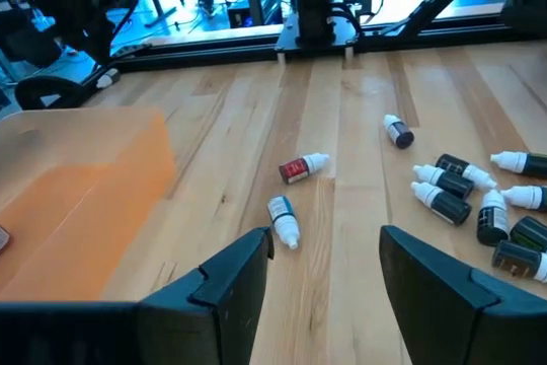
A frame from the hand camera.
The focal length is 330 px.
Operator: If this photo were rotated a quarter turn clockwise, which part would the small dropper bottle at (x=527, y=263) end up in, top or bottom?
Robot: bottom
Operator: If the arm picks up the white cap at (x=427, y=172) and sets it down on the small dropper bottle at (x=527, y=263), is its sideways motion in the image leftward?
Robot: no
